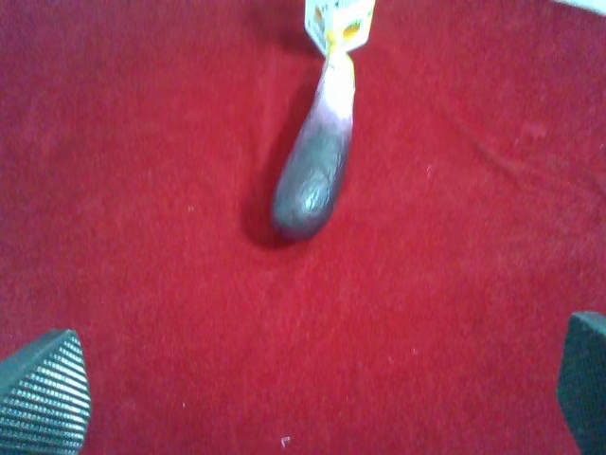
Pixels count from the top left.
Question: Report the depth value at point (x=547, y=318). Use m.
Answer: 0.394

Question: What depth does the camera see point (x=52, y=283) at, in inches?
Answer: 15.3

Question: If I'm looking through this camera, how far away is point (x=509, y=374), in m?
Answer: 0.376

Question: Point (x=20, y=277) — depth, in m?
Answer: 0.389

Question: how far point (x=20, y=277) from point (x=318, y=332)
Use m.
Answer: 0.202

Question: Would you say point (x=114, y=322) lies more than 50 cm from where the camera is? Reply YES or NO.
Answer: NO

